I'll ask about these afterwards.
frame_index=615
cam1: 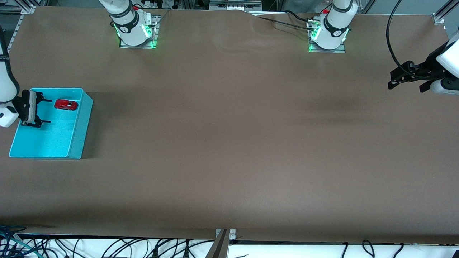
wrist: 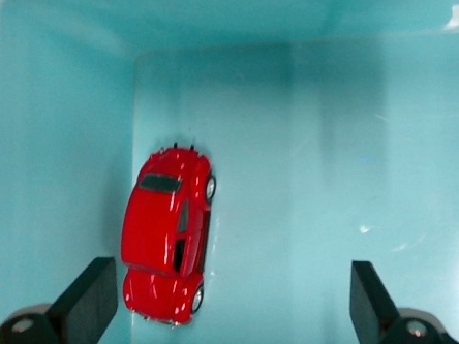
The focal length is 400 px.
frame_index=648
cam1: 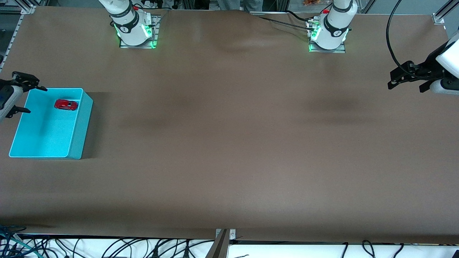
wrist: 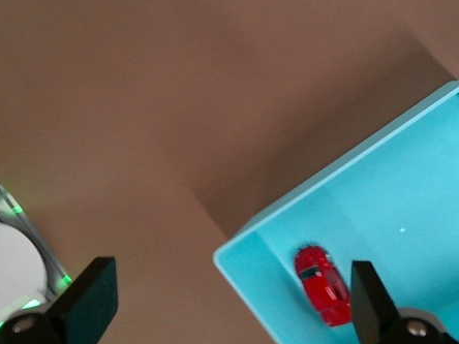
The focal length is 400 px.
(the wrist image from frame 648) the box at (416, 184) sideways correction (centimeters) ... 18.8 to the right
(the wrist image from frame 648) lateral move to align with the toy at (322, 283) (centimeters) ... 8.3 to the right
